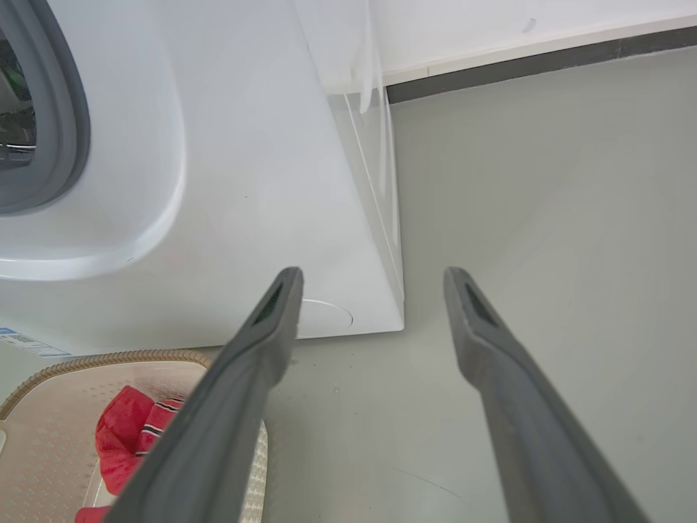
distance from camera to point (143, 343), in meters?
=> 0.539 m
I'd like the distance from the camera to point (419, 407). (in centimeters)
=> 43.6 cm
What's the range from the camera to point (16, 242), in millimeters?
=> 373 mm
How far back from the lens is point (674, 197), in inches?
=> 19.7 in
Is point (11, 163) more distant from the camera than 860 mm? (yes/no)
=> no
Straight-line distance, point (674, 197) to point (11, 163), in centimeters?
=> 84.2 cm
